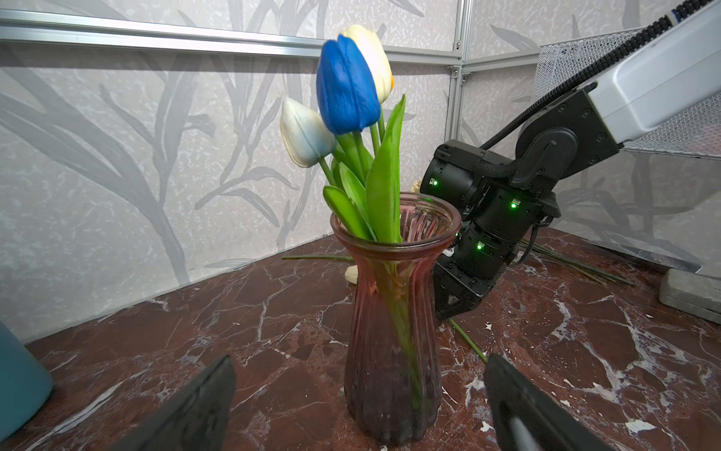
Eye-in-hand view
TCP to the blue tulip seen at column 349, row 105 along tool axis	69 mm.
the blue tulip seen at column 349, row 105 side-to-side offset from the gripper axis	Left by 5 mm.
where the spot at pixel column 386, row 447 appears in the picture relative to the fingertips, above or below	Below.
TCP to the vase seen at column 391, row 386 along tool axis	75 mm.
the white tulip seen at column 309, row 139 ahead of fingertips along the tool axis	114 mm.
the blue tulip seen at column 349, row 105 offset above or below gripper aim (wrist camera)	Up by 81 mm.
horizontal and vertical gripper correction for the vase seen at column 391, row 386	Right by 29 mm / down by 131 mm.
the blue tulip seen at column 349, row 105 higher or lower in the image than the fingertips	Higher.
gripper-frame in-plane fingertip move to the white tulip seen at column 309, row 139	Left by 34 mm / up by 58 mm.
